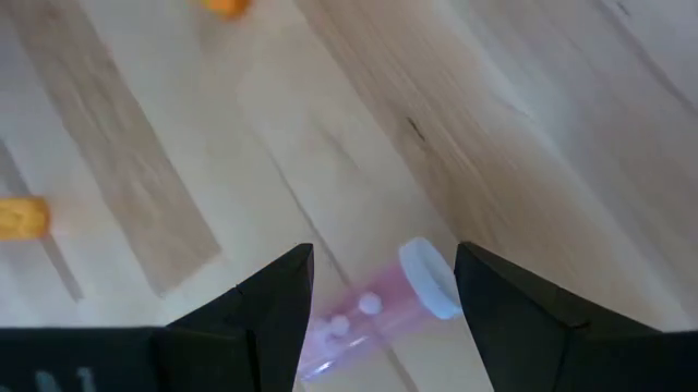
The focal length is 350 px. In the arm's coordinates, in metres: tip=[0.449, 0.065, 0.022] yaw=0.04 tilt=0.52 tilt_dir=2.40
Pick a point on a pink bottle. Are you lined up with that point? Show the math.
Pink bottle: at (410, 294)
Where the gripper would land: (402, 248)
Error right in the picture: about 0.001 m
Error up in the picture: about -0.017 m
Picture right, in the arm's axes = (cos(yaw), sin(yaw)) = (cos(0.04), sin(0.04)) = (0.999, 0.040)
Picture up, in the arm's axes = (-sin(yaw), cos(yaw)) = (-0.040, 0.999)
Move = error right * picture right + error up * picture up = 0.001 * (0.999, 0.040) + (-0.017) * (-0.040, 0.999) = (0.002, -0.017) m
Goal = tip + move = (0.449, 0.065) + (0.002, -0.017) = (0.451, 0.048) m
Length of the move = sqrt(0.002^2 + (-0.017)^2) = 0.017 m
Lined up (within 0.02 m)? 0.017 < 0.02, so yes
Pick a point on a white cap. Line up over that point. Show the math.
White cap: at (425, 266)
Where the gripper would land: (402, 248)
Error right in the picture: about 0.008 m
Error up in the picture: about -0.005 m
Picture right, in the arm's axes = (cos(yaw), sin(yaw)) = (cos(0.04), sin(0.04)) = (0.999, 0.040)
Picture up, in the arm's axes = (-sin(yaw), cos(yaw)) = (-0.040, 0.999)
Move = error right * picture right + error up * picture up = 0.008 * (0.999, 0.040) + (-0.005) * (-0.040, 0.999) = (0.008, -0.005) m
Goal = tip + move = (0.449, 0.065) + (0.008, -0.005) = (0.457, 0.060) m
Length of the move = sqrt(0.008^2 + (-0.005)^2) = 0.009 m
Lined up before moving (within 0.02 m)? 0.009 < 0.02, so yes
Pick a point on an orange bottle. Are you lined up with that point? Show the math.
Orange bottle: at (25, 216)
Where the gripper would land: (402, 248)
Error right in the picture: about -0.195 m
Error up in the picture: about 0.008 m
Picture right, in the arm's axes = (cos(yaw), sin(yaw)) = (cos(0.04), sin(0.04)) = (0.999, 0.040)
Picture up, in the arm's axes = (-sin(yaw), cos(yaw)) = (-0.040, 0.999)
Move = error right * picture right + error up * picture up = -0.195 * (0.999, 0.040) + 0.008 * (-0.040, 0.999) = (-0.195, 0.000) m
Goal = tip + move = (0.449, 0.065) + (-0.195, 0.000) = (0.254, 0.065) m
Length of the move = sqrt((-0.195)^2 + 0.000^2) = 0.195 m
Lined up (within 0.02 m)? 0.195 >= 0.02, so no
